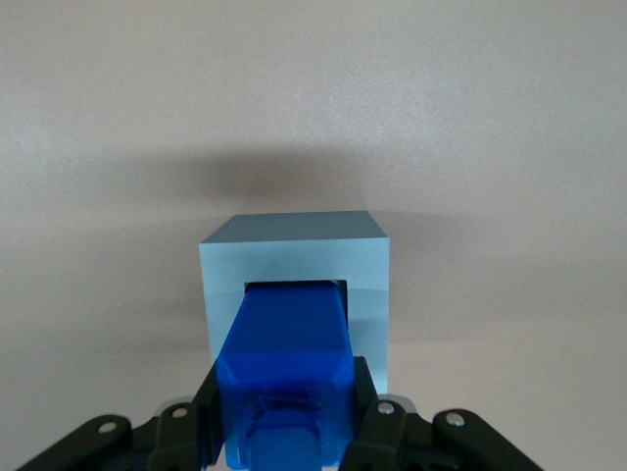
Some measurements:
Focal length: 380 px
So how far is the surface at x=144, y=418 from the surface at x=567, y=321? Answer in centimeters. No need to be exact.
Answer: 32 cm
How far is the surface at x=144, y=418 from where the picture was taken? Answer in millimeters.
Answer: 285 mm
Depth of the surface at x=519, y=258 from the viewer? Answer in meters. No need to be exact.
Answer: 0.26 m
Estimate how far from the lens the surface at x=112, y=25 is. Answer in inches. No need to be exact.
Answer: 9 in
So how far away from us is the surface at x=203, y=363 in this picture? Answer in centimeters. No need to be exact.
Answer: 28 cm
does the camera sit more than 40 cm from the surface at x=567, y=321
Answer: No
